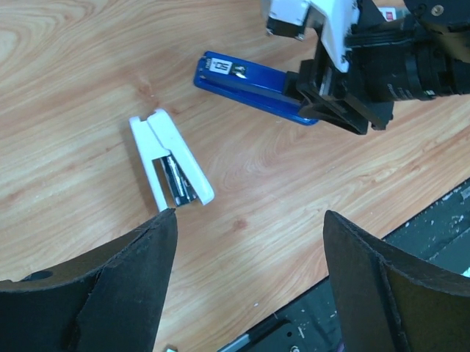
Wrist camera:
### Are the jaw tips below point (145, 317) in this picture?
no

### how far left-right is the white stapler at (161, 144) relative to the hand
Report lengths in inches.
left by 3 inches

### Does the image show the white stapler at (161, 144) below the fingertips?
no

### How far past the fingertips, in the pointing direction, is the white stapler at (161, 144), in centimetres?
13 centimetres

